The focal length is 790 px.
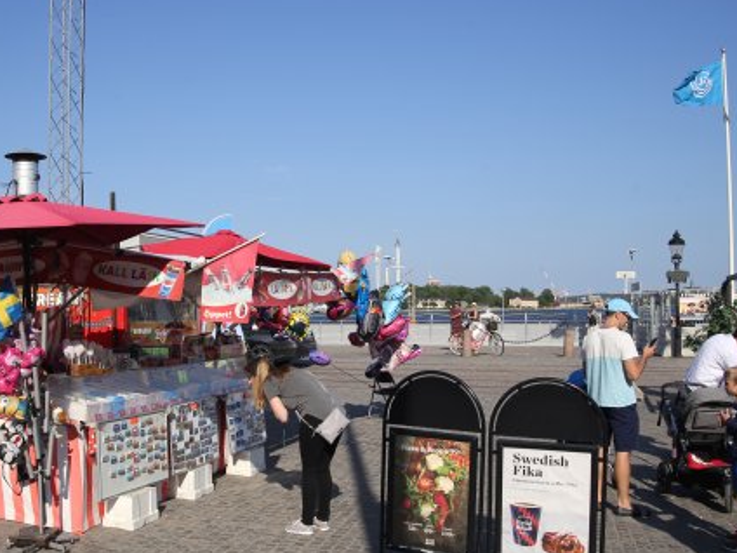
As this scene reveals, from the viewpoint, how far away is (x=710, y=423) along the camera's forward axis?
7803mm

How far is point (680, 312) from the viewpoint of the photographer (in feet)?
84.3

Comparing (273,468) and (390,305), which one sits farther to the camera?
(390,305)

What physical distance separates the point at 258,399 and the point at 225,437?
2458 millimetres

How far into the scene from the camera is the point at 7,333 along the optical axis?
6.03 meters

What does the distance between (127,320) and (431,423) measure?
568 centimetres

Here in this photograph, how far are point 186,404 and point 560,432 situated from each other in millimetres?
3879

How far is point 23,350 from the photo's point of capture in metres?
5.92

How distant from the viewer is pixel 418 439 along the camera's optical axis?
5225 mm

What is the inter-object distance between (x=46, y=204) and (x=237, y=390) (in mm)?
3283

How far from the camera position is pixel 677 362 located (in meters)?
24.5

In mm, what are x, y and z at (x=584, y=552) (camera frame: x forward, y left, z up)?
(4904, -1292, -1669)

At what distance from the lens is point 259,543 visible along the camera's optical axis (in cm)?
620

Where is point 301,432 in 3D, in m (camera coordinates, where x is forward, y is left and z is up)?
(6.39, 0.55, -1.27)

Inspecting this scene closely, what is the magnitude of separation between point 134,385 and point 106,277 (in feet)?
3.62

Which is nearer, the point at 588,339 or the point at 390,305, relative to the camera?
the point at 588,339

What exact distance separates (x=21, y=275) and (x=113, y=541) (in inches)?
94.1

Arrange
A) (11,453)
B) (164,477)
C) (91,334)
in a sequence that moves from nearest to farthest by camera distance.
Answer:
(11,453) → (164,477) → (91,334)

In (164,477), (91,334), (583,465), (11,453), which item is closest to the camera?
(583,465)

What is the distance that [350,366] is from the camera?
79.8 feet

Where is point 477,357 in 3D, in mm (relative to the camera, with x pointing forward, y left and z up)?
(27652, -3649, -2800)

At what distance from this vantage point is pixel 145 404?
268 inches

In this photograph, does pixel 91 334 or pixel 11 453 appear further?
pixel 91 334
